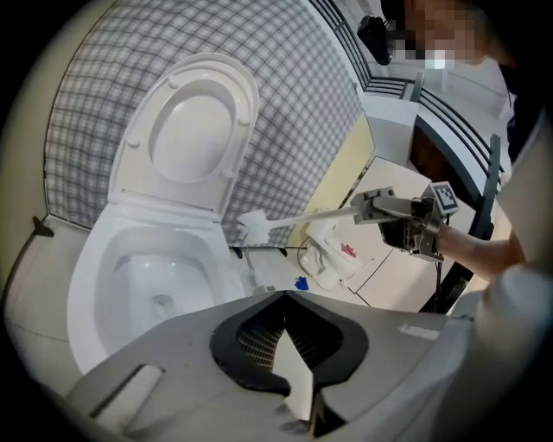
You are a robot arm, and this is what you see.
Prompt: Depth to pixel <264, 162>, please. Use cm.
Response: 75.5 cm

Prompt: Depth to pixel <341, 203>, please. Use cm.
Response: 166.9 cm

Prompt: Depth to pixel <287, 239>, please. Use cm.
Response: 136.6 cm

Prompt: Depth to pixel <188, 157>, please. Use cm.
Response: 35.2 cm

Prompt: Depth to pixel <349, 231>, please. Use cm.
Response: 162.6 cm

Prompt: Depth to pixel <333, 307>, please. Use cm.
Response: 6.9 cm

